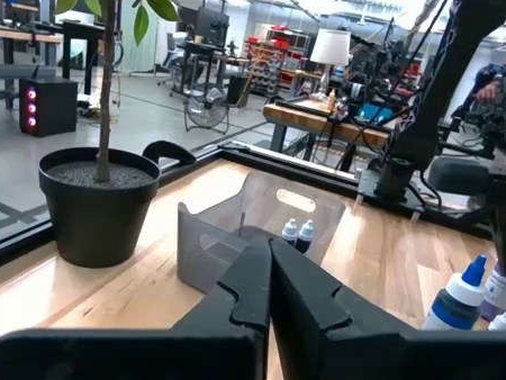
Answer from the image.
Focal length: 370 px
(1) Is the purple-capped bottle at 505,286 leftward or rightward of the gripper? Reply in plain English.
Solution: Looks like right.
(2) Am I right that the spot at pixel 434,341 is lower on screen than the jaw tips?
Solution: Yes.
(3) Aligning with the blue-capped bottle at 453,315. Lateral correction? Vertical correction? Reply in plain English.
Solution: 17.0 centimetres to the right and 14.5 centimetres down, roughly.
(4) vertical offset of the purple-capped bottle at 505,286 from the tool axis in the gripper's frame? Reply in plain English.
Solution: Approximately 18.3 centimetres down.
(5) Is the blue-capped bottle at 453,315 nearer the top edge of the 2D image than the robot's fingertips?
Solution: No.
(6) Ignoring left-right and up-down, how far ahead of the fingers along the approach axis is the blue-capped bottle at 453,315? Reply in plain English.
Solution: About 15.7 centimetres.
